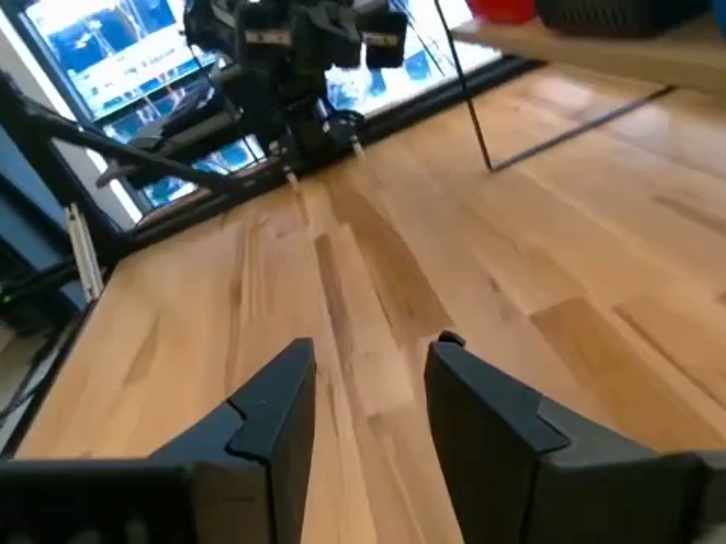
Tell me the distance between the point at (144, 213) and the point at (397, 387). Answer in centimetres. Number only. 63.5
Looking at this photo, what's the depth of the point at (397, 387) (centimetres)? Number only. 32.6
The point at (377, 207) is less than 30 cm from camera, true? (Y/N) N
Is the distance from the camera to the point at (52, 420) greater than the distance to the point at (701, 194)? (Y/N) Y
